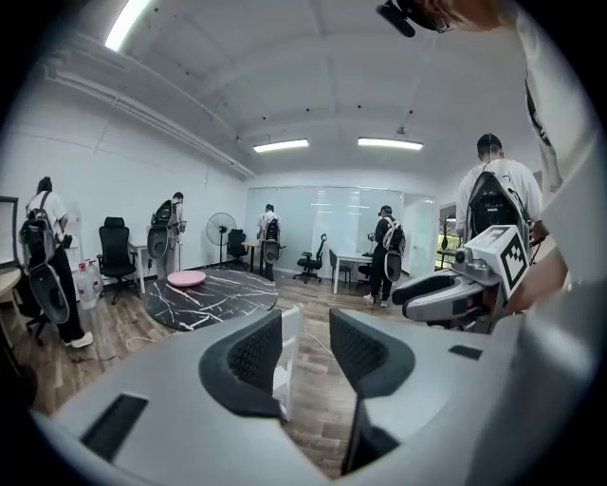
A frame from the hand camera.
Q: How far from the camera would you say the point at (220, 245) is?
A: About 3.15 meters.
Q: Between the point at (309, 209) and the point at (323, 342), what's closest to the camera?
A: It's the point at (323, 342).
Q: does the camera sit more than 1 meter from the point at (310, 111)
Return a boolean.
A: true
